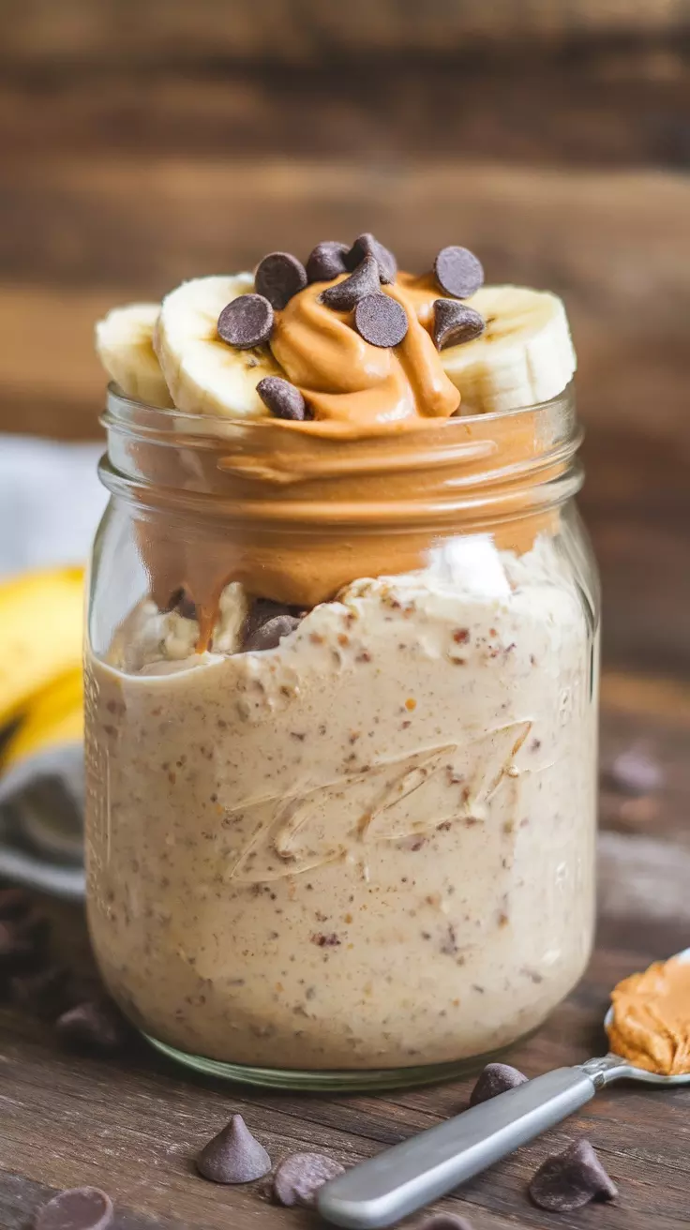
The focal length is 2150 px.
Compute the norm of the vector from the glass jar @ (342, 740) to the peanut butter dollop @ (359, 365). 5.9 centimeters
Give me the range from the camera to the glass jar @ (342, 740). 33.7 centimeters
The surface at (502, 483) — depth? 34.7 centimeters
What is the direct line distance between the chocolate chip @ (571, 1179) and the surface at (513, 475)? 11.1 centimeters
